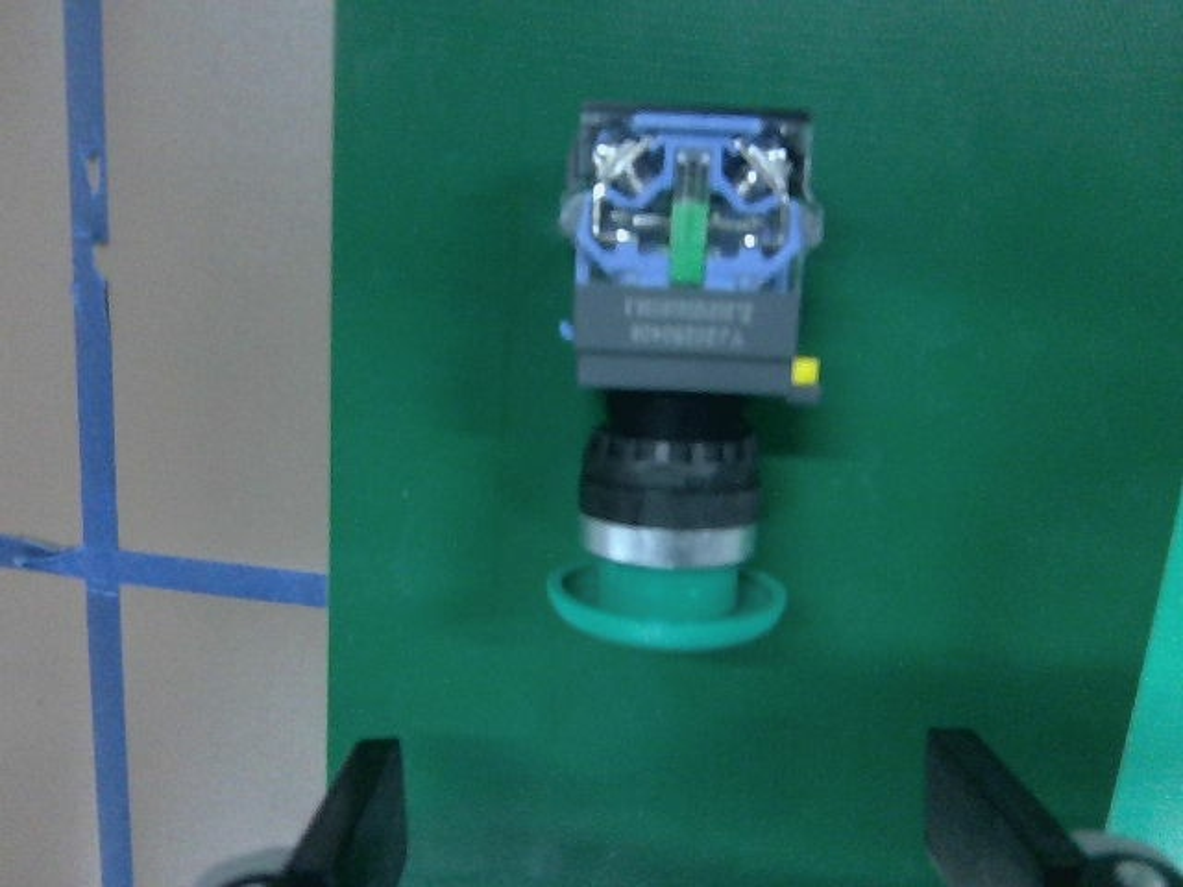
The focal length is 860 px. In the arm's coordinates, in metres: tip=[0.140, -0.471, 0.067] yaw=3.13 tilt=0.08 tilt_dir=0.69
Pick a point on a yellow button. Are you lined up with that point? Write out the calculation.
Yellow button: pixel (806, 368)
Where the gripper would land: (658, 738)
Offset right in the picture ≈ 0.024 m
Offset up in the picture ≈ 0.071 m
Picture right, in the arm's axes = (cos(yaw), sin(yaw)) = (cos(3.13), sin(3.13)) = (-1.000, 0.012)
Picture up, in the arm's axes = (-sin(yaw), cos(yaw)) = (-0.012, -1.000)
Move = offset right × picture right + offset up × picture up = 0.024 × (-1.000, 0.012) + 0.071 × (-0.012, -1.000) = (-0.025, -0.071) m
Target = tip + move = (0.140, -0.471) + (-0.025, -0.071) = (0.115, -0.542) m
Distance to move = √((-0.025)² + (-0.071)²) = 0.075 m
Lined up (within 0.02 m)? 0.075 ≥ 0.02, so no
